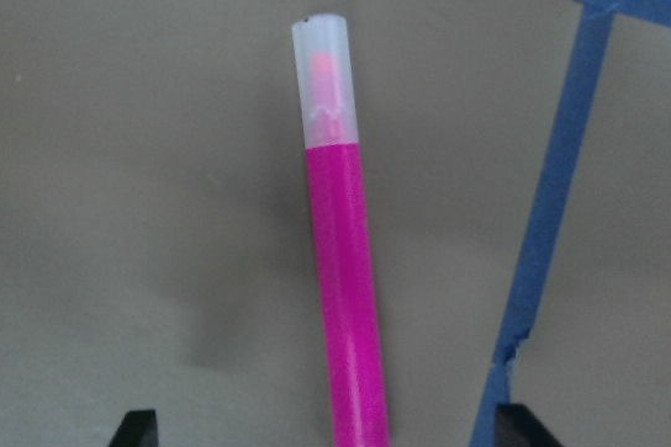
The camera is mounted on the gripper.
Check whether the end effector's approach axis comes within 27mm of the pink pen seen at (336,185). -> no
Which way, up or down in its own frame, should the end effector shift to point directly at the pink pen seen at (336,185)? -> Up.
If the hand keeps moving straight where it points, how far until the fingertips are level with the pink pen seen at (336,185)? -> 0.3in forward.
